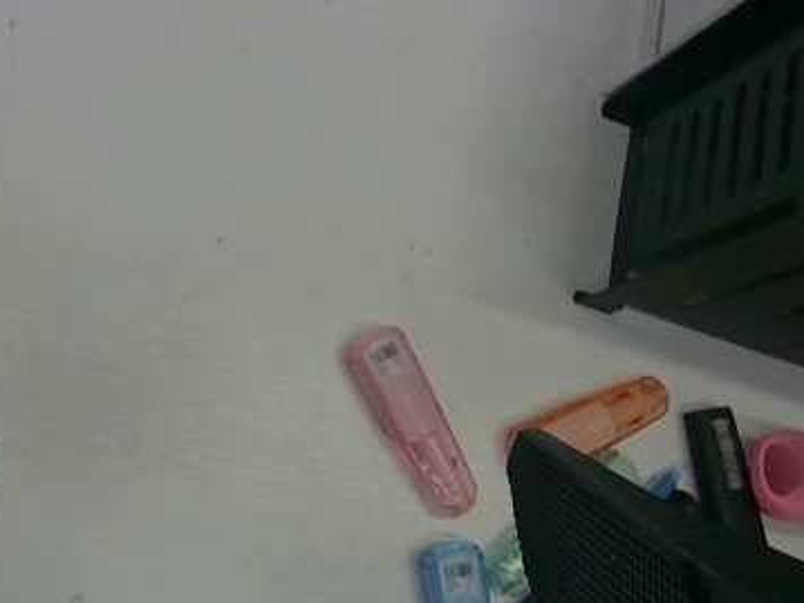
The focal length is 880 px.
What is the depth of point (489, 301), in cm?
39.9
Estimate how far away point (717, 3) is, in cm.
37.3
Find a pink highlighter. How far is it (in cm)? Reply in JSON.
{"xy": [384, 364], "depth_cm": 36.5}
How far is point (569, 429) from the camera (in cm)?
38.3
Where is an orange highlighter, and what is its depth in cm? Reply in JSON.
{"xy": [592, 424], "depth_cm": 38.6}
